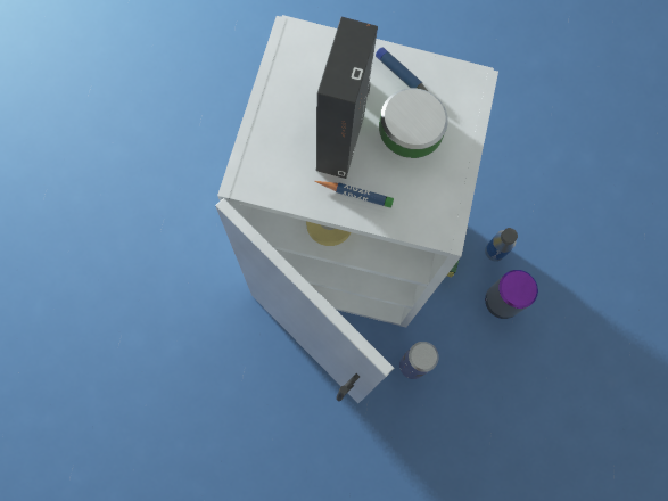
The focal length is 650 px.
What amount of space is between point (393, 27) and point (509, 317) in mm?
699

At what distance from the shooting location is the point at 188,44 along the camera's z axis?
142.9 centimetres

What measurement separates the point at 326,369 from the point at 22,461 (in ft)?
1.84

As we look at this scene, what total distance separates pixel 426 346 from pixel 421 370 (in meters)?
0.04

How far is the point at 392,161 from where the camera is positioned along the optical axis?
2.703ft

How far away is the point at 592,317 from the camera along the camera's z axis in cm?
127.8

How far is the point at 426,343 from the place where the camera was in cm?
111.9

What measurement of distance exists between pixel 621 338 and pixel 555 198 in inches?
12.49

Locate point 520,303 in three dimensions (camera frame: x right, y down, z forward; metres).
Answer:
(0.343, 0.097, 1.169)

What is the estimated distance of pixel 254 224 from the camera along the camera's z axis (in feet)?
3.15

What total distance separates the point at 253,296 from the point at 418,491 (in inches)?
18.82

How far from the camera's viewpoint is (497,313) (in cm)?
124.5

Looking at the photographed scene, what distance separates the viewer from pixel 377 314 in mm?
1252

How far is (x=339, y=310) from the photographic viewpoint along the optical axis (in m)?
1.26

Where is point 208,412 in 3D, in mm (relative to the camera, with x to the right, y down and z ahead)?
(-231, 300, 1204)

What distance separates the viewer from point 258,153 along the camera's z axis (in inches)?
32.33

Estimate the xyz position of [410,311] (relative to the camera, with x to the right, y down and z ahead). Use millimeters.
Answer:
(134, 107, 1126)
